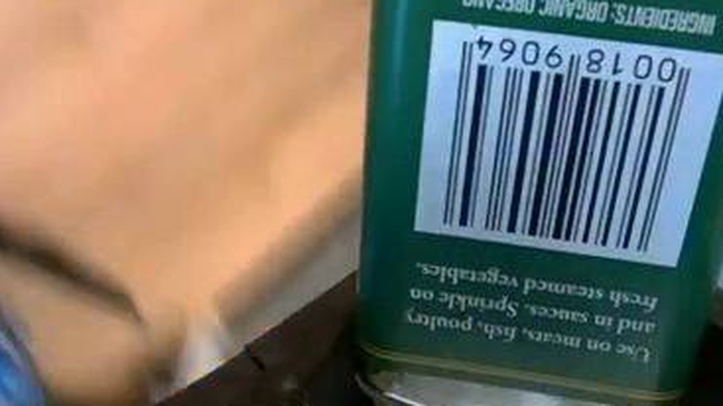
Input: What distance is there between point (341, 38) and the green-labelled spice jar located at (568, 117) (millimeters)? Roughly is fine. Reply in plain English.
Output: My estimate is 374 mm.
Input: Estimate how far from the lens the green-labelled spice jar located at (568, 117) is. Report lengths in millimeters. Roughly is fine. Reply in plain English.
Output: Its depth is about 65 mm.
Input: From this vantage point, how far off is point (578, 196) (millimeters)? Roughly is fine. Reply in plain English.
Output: The depth is 67 mm.
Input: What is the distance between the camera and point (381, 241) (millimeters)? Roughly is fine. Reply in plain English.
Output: About 74 mm from the camera.
